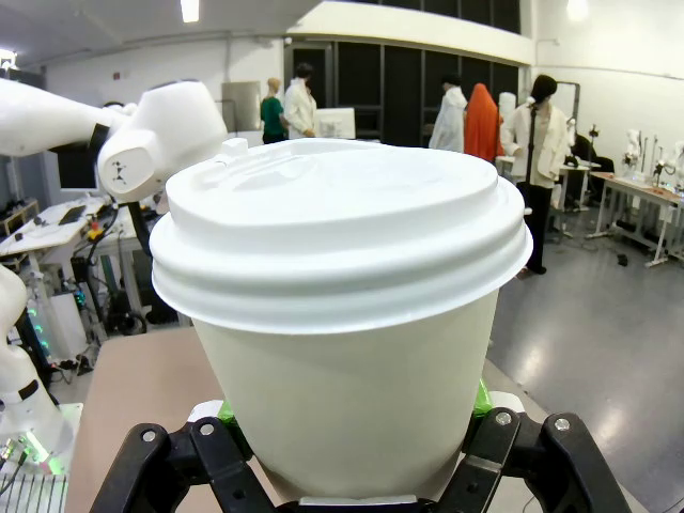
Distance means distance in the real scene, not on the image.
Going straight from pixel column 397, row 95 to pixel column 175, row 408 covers 637.3 centimeters.
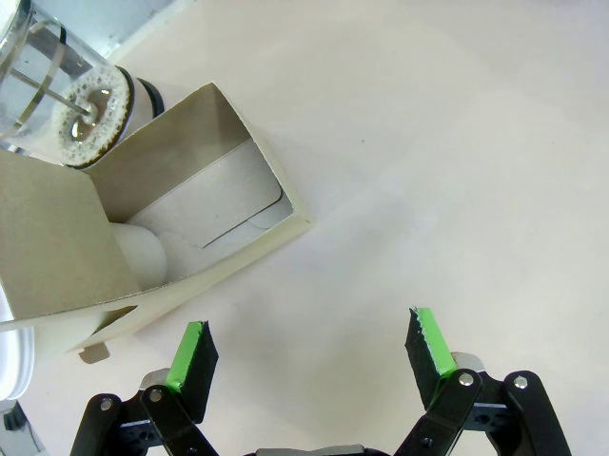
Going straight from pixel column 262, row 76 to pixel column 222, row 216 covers 11.8 centimeters.
